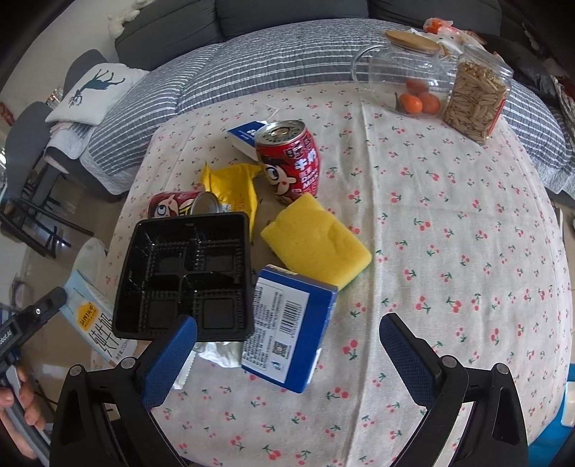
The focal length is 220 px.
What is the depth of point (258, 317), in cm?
16.2
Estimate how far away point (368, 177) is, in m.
0.228
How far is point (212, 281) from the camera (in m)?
0.174
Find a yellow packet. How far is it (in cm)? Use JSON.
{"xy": [230, 184], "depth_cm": 24.9}
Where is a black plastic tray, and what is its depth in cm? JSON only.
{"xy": [184, 265], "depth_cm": 17.1}
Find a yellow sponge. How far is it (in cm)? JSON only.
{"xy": [316, 247], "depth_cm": 18.4}
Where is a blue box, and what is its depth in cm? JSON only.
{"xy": [292, 305], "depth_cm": 15.3}
